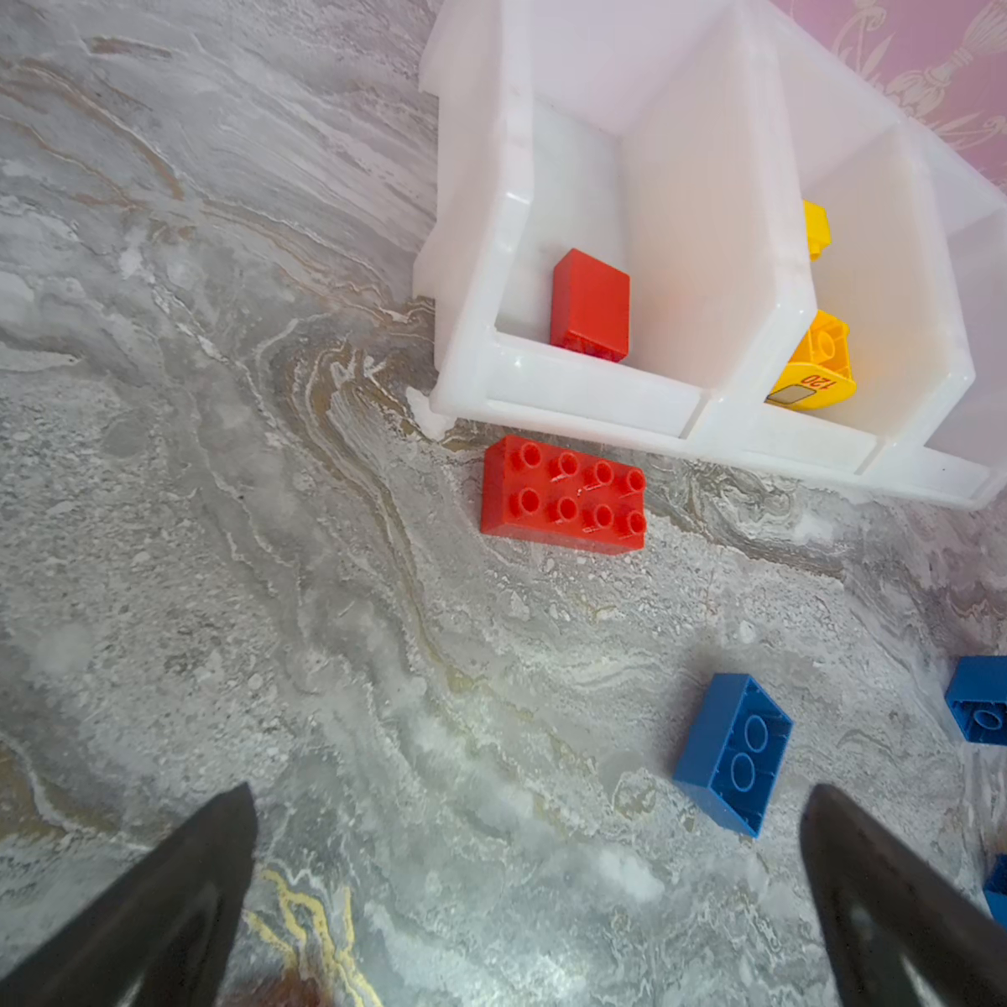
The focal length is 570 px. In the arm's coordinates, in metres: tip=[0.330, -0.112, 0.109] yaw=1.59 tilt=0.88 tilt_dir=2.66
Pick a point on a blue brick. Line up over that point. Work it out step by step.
Blue brick: at (733, 753)
Spot straight below the gripper: (364, 749)
Offset right in the image ≈ 0.141 m
Offset up in the image ≈ -0.010 m
Image right, in the arm's axes = (cos(yaw), sin(yaw)) = (cos(1.59), sin(1.59)) = (-0.019, 1.000)
Image up, in the arm's axes = (-sin(yaw), cos(yaw)) = (-1.000, -0.019)
Move = offset right * image right + offset up * image up = 0.141 * (-0.019, 1.000) + (-0.010) * (-1.000, -0.019) = (0.007, 0.141) m
Goal = tip + move = (0.330, -0.112) + (0.007, 0.141) = (0.337, 0.029) m
Distance to move = sqrt(0.007^2 + 0.141^2) = 0.141 m
Already lined up (within 0.02 m)? 0.141 >= 0.02, so no
